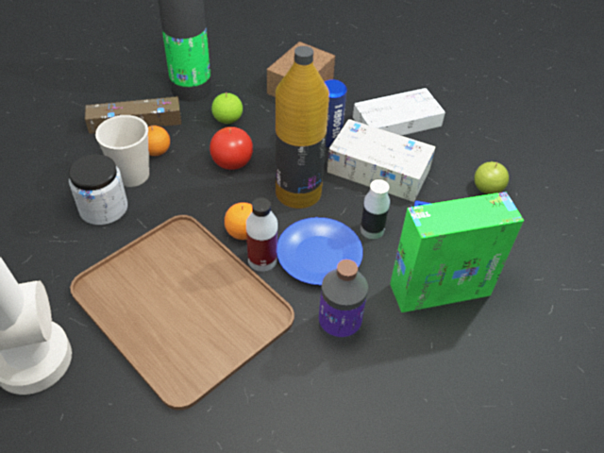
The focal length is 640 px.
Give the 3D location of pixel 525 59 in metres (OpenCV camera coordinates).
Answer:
(0.536, -0.400, 1.531)

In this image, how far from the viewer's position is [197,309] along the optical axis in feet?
3.389

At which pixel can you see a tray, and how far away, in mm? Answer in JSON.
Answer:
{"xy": [182, 310], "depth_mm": 1031}

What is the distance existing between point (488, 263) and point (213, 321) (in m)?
0.442

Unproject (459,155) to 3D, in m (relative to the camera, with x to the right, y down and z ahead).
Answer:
(0.321, -0.145, 1.300)

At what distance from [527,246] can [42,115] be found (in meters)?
1.006

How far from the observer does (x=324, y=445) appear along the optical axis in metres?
0.894

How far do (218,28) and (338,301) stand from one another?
3.024 ft

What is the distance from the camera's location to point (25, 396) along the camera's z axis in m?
0.928

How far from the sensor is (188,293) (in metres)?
1.053

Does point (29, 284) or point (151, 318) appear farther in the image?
point (151, 318)

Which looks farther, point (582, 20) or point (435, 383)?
point (582, 20)

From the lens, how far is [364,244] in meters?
1.137

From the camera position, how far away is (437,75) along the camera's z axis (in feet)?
4.855

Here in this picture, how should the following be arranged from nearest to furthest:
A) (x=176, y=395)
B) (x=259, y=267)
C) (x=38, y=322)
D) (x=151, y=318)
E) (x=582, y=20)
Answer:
1. (x=38, y=322)
2. (x=176, y=395)
3. (x=151, y=318)
4. (x=259, y=267)
5. (x=582, y=20)

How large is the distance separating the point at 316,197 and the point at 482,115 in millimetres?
456

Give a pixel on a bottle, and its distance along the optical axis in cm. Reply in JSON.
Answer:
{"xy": [343, 302], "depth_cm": 92.6}

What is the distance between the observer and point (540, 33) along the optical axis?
1.610 metres

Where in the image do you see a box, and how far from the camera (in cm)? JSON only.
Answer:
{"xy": [453, 250], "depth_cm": 94.3}

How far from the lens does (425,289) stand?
100.6cm
